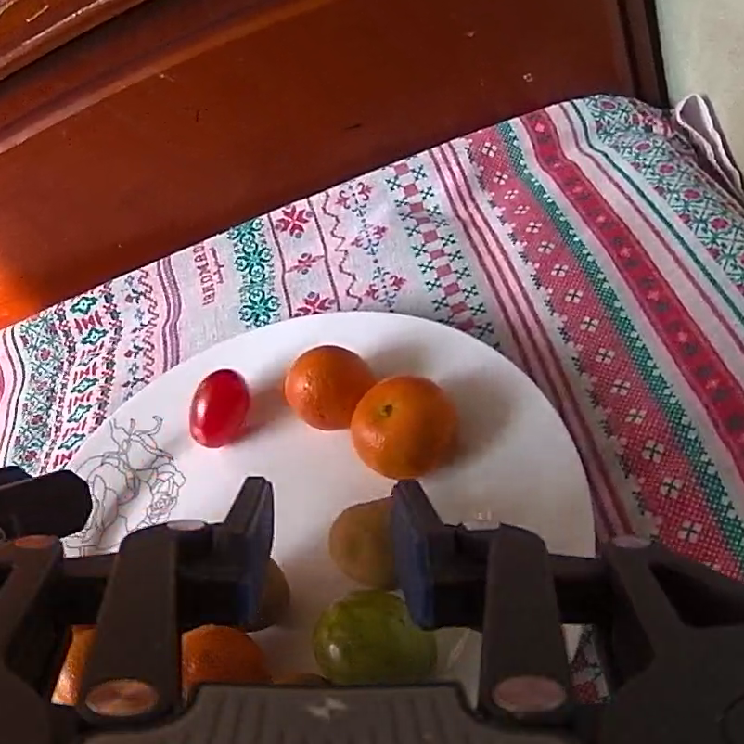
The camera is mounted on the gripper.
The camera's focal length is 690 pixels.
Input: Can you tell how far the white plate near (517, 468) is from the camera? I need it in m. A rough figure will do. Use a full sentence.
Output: From the viewpoint of this photo, the white plate near (517, 468) is 0.20 meters away.
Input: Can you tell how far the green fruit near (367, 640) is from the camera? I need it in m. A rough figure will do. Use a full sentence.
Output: From the viewpoint of this photo, the green fruit near (367, 640) is 0.16 meters away.
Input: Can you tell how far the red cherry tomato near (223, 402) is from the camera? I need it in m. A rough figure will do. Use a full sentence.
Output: From the viewpoint of this photo, the red cherry tomato near (223, 402) is 0.25 meters away.
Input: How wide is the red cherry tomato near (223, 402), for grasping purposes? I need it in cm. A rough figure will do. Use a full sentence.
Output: Edge to edge, the red cherry tomato near (223, 402) spans 2 centimeters.
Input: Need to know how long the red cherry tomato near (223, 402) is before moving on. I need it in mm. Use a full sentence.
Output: The estimate for the length of the red cherry tomato near (223, 402) is 29 millimeters.
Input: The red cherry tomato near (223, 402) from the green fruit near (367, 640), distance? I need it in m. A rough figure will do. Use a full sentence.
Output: The 3D distance between the red cherry tomato near (223, 402) and the green fruit near (367, 640) comes to 0.12 meters.
